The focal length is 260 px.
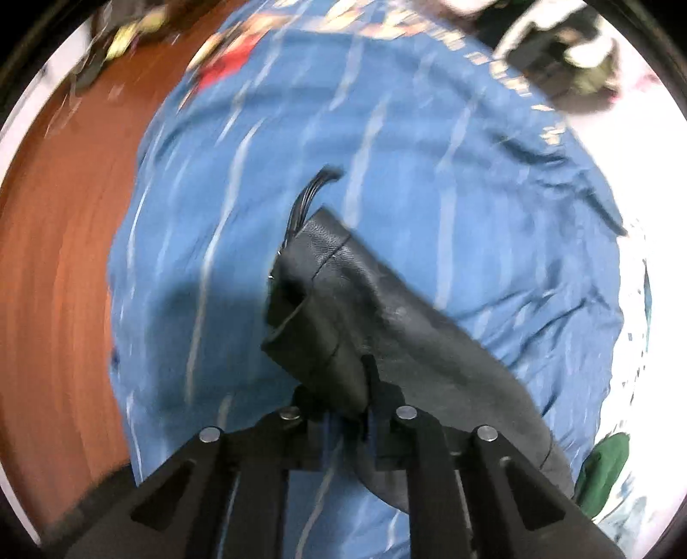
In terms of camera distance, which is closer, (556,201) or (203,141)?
(203,141)

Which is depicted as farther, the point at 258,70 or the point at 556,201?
the point at 556,201

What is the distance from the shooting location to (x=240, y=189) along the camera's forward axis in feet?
0.430

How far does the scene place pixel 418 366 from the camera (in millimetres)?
131

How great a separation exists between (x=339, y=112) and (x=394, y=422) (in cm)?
18.2

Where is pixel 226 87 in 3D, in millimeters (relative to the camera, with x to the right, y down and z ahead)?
(-83, -139, 128)

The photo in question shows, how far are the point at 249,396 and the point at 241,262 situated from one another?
70 millimetres

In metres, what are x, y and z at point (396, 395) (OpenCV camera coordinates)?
(0.018, 0.039, 0.089)

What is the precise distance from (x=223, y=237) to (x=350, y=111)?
12.1cm

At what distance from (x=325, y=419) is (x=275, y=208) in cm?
10.9

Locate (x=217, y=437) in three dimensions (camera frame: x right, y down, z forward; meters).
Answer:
(-0.038, 0.043, 0.061)

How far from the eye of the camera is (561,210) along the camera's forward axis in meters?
0.224

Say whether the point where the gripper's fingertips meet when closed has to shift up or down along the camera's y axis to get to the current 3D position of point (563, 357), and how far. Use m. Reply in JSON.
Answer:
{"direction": "down", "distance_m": 0.041}

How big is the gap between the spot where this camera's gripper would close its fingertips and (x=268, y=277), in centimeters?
5.7

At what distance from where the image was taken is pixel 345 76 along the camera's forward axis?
0.155m

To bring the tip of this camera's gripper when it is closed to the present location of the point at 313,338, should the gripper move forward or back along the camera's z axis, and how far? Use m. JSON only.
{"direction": "back", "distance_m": 0.058}

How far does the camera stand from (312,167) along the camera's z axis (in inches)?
5.65

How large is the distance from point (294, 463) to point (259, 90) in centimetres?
20.7

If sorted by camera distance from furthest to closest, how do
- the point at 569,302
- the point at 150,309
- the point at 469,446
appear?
1. the point at 569,302
2. the point at 150,309
3. the point at 469,446

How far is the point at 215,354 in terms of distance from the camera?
120mm

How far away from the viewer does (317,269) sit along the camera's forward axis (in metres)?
0.123

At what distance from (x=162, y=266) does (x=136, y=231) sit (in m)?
0.032

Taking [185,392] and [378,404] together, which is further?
[185,392]

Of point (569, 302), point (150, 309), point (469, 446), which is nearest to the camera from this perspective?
point (469, 446)

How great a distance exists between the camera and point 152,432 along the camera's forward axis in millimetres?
104

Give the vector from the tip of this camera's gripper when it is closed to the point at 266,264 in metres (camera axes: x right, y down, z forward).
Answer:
(-0.042, -0.048, 0.002)

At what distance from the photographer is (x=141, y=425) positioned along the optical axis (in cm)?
10.2
